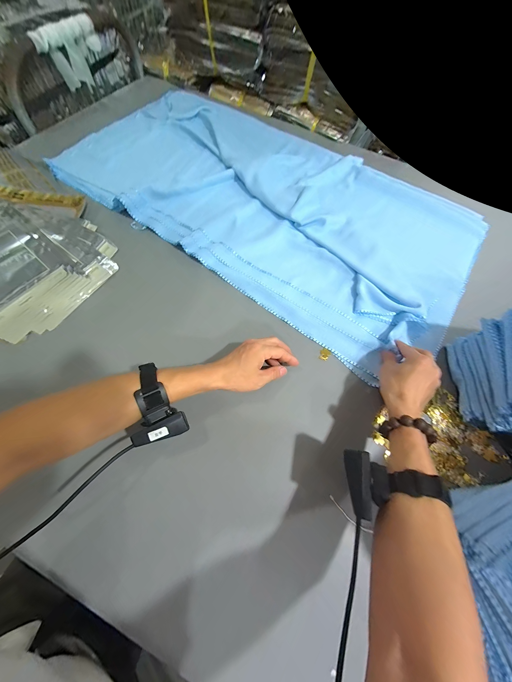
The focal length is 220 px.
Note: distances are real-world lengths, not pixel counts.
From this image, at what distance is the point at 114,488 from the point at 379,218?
79.4cm

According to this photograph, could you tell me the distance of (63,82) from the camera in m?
0.65

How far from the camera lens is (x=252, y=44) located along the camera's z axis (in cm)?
66.3

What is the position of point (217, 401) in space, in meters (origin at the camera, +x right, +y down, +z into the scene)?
(-0.064, 0.101, 0.369)

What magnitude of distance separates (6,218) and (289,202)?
2.036ft

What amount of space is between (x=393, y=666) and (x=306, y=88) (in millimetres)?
1140

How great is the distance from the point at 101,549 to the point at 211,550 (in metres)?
0.15

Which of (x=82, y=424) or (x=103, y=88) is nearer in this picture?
(x=82, y=424)

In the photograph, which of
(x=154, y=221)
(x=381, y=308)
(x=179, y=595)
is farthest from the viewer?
(x=154, y=221)

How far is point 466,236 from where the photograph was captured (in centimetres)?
56.9

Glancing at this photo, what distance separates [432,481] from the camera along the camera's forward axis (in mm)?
238

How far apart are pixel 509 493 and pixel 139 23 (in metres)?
1.97

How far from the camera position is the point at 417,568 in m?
0.20

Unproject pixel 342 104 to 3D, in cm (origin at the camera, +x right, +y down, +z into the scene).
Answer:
(26.4, -71.9, 67.1)

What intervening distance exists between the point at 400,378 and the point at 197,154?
0.77 meters

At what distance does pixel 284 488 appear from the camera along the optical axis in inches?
13.27

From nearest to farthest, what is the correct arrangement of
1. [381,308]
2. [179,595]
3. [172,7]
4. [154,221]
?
[179,595] → [381,308] → [154,221] → [172,7]

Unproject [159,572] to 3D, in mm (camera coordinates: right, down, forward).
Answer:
(-127, 305, 291)

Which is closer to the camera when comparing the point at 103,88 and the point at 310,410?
the point at 310,410

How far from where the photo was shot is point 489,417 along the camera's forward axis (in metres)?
0.35

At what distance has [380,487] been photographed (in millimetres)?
254

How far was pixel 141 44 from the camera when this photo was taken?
1.02 meters

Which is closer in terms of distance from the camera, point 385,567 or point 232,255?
point 385,567
